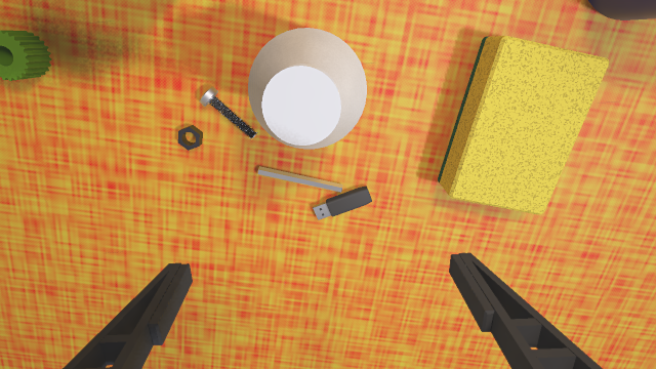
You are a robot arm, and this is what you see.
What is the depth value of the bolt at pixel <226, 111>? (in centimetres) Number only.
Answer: 28.6
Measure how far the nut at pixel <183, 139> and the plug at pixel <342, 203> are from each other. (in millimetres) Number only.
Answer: 133
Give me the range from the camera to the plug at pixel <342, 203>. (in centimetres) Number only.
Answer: 31.2
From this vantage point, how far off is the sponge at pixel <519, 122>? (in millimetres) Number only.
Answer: 263
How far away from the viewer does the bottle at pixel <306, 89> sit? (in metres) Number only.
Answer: 0.145
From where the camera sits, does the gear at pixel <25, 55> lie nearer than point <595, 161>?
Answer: Yes
